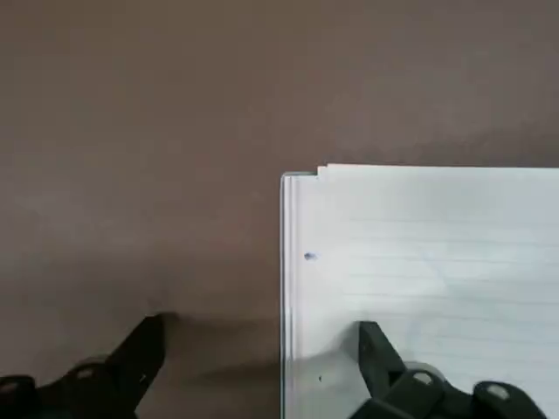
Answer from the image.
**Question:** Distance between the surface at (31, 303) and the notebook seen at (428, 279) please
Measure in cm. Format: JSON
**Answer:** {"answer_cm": 17.3}

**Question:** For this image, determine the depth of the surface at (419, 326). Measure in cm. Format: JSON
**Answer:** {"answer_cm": 14.2}

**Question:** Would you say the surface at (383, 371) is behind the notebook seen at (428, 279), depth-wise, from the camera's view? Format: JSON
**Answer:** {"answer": false}

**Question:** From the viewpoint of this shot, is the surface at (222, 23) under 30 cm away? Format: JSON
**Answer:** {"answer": true}

